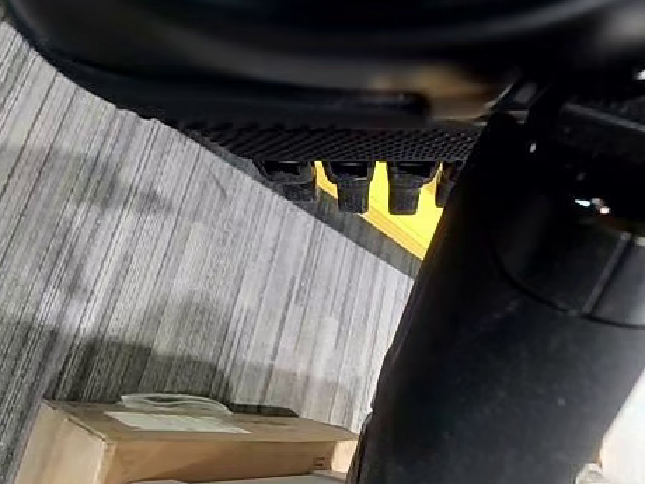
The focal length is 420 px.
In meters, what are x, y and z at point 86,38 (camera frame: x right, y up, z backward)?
(-0.027, 0.024, -0.054)

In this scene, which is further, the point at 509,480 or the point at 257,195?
the point at 257,195

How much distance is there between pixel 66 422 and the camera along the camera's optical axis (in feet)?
1.43

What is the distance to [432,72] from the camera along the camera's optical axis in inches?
1.93

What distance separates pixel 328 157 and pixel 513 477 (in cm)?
7.4

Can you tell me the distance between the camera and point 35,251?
1.577 feet

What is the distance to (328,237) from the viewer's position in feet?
2.63

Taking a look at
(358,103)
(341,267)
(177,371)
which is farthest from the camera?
(341,267)

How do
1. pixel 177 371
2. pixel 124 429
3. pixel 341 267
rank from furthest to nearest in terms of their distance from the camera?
pixel 341 267 > pixel 177 371 > pixel 124 429

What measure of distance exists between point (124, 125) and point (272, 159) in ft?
1.66

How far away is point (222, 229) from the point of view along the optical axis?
2.070 ft

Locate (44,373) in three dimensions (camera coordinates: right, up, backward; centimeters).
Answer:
(-28.0, -13.4, -48.3)

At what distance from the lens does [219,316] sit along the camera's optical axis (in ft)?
2.06

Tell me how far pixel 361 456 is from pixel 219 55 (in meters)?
0.07

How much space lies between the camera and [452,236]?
6.0cm

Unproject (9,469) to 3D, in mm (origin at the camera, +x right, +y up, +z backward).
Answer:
(-298, -218, -457)

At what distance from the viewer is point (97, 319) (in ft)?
1.70

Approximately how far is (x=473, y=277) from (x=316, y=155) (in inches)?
2.01

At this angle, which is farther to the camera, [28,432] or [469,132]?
[28,432]

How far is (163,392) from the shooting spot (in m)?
0.57

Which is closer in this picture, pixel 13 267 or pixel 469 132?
pixel 469 132

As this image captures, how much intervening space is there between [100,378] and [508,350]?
55.3cm

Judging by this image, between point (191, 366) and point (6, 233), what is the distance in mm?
255
